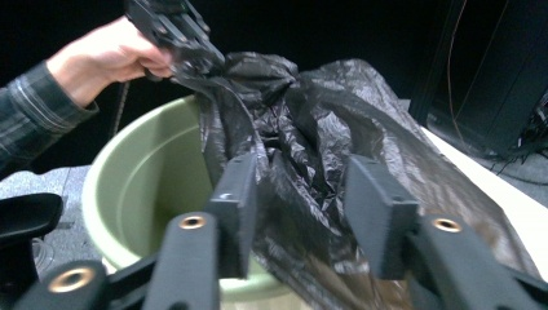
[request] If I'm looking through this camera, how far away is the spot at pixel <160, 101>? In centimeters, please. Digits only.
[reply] 118.7
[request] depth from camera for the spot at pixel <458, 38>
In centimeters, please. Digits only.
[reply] 131.9
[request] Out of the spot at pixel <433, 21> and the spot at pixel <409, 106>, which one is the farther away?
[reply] spot at pixel <409, 106>
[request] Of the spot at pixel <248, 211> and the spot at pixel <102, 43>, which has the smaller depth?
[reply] spot at pixel <248, 211>
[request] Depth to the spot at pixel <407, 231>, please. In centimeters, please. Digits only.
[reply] 6.9
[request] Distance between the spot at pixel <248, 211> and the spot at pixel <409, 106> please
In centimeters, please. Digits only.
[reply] 173.9
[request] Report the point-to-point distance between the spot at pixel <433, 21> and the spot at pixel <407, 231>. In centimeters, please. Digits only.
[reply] 160.5
